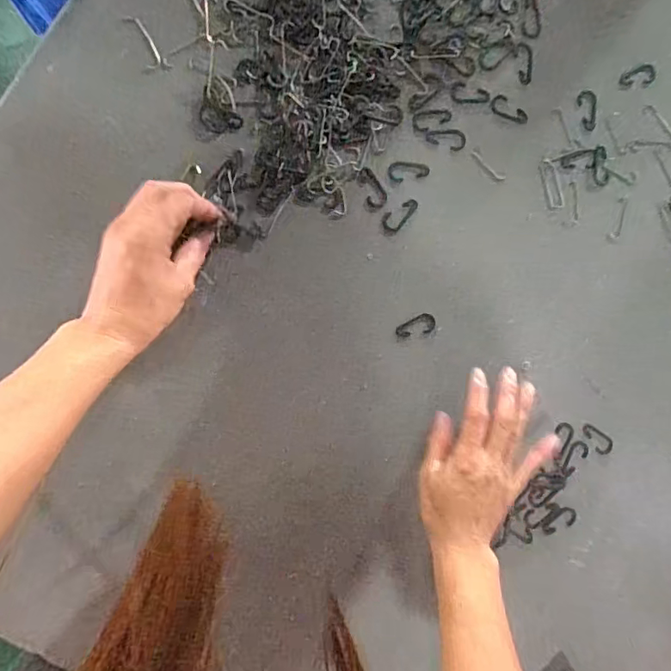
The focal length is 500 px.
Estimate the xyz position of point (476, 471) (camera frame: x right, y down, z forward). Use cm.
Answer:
(11.6, 11.2, 41.5)

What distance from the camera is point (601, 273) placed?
47.7 cm

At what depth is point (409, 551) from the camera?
45.5 cm

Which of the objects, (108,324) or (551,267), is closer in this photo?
(108,324)

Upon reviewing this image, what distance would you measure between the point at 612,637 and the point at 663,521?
125 mm

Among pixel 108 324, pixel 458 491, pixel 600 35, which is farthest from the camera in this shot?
pixel 600 35

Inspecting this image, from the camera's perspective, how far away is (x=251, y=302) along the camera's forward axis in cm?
43.5

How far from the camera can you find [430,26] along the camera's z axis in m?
0.444

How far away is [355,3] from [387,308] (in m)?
0.263

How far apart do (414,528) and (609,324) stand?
0.878 feet

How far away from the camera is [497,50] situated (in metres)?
0.454

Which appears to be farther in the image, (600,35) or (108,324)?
(600,35)

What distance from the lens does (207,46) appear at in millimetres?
417

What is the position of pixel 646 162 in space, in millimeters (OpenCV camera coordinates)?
(297, -165, 480)

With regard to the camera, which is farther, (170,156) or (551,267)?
(551,267)

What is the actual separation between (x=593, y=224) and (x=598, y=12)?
0.636ft

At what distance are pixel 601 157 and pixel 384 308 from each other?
0.821ft

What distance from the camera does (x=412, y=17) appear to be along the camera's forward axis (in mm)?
442

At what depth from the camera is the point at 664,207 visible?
48.5 cm

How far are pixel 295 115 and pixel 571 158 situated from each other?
258mm

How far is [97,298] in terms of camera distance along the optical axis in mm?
336

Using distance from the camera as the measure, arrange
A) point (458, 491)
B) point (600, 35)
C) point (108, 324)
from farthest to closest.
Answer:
point (600, 35) → point (458, 491) → point (108, 324)

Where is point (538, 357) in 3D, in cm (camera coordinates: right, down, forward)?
(19.1, 2.1, 47.5)
